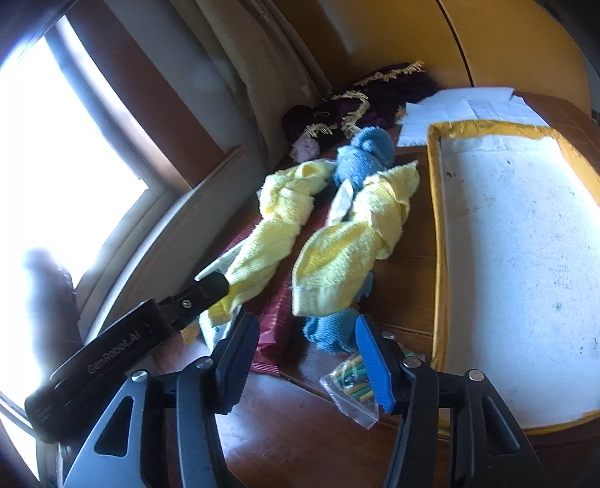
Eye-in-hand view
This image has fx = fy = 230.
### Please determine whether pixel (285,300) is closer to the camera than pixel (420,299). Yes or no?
no

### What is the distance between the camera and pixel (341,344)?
roughly 5.4 in

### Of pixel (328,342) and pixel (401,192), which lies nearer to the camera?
pixel (328,342)

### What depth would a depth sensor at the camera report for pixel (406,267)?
roughly 7.1 in

